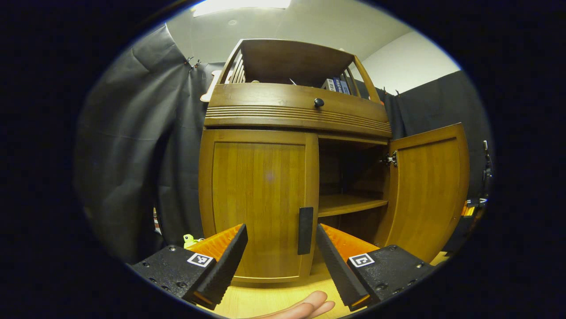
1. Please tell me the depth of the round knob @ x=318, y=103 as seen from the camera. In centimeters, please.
30.9 centimeters
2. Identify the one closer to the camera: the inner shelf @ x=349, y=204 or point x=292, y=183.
point x=292, y=183
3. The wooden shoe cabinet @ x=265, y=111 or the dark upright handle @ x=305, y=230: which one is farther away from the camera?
the wooden shoe cabinet
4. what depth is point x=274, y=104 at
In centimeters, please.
30.6 centimeters
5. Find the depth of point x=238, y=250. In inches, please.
4.1 inches
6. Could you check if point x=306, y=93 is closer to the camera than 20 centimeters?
no
